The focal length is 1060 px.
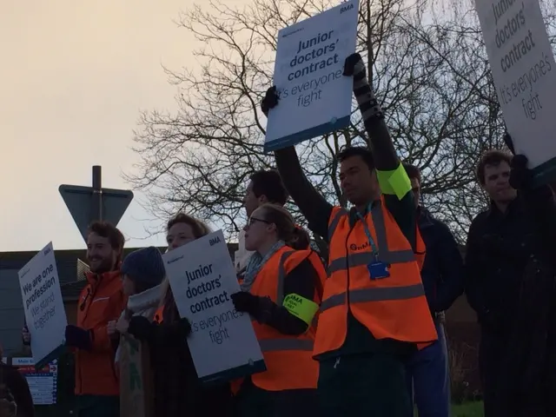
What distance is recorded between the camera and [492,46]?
16.9 feet

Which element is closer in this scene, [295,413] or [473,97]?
[295,413]

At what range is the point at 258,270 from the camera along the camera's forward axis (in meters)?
6.07

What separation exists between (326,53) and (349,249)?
1.12 metres

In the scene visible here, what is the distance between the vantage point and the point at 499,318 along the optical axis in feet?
18.5

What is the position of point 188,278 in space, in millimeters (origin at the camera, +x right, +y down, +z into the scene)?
(-531, 413, 6238)

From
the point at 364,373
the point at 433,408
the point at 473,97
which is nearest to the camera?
the point at 364,373

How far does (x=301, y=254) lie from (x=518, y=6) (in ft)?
6.17

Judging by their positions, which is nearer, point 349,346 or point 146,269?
point 349,346

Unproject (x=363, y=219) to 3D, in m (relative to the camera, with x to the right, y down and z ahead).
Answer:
(0.42, 0.05, 5.22)

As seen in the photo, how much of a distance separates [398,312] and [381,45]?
722 inches

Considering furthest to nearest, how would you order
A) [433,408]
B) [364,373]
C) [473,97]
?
[473,97]
[433,408]
[364,373]

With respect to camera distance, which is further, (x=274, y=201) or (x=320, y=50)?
(x=274, y=201)

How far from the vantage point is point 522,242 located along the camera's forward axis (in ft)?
18.6

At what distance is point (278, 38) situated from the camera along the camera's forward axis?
612cm

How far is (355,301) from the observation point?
16.5 feet

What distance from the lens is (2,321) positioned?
33.1m

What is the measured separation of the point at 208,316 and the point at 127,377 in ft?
2.31

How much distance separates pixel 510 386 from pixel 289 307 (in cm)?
123

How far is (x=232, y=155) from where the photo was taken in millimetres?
23578

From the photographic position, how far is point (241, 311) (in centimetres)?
586

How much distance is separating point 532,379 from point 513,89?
4.63ft

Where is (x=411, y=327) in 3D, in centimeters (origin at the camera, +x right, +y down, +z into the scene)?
(63, 56, 495)
